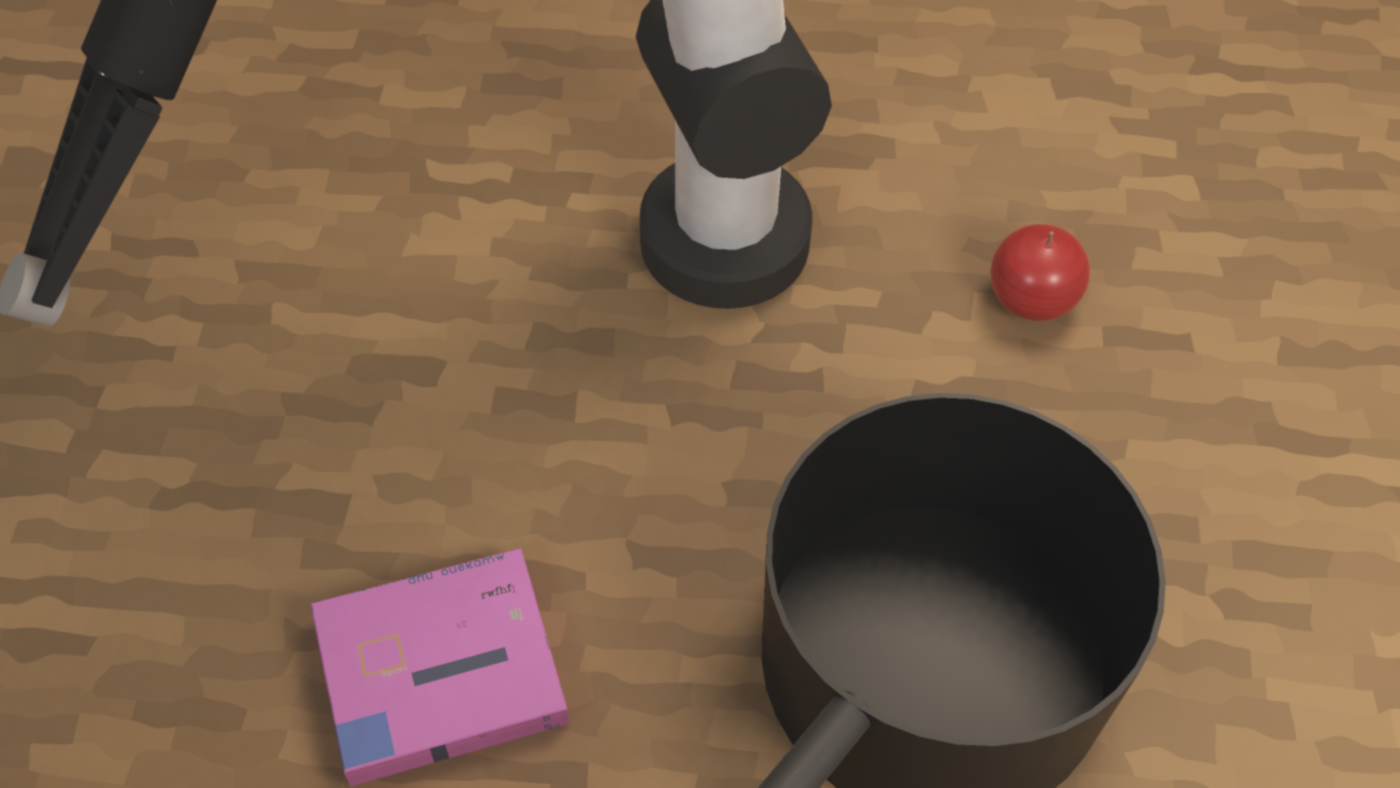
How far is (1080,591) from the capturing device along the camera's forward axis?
92.1cm

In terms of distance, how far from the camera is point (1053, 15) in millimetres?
1199

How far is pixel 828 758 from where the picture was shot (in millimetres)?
745

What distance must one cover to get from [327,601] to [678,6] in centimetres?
37.8

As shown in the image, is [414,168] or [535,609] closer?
[535,609]

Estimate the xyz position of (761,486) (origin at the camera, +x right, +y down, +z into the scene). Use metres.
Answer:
(0.037, 0.055, 0.965)

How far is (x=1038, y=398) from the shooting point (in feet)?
3.293

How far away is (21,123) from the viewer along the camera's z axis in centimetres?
112.2

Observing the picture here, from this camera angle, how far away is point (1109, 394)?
1006 millimetres

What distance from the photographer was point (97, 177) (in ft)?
2.683

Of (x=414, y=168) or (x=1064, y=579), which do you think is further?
(x=414, y=168)

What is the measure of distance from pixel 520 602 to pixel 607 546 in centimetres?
7.0

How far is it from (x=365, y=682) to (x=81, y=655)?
16.7cm

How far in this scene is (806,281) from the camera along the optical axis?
1053mm

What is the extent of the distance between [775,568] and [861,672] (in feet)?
0.255

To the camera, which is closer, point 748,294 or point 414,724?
point 414,724

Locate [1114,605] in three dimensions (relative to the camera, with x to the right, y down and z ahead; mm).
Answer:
(226, 115, 878)
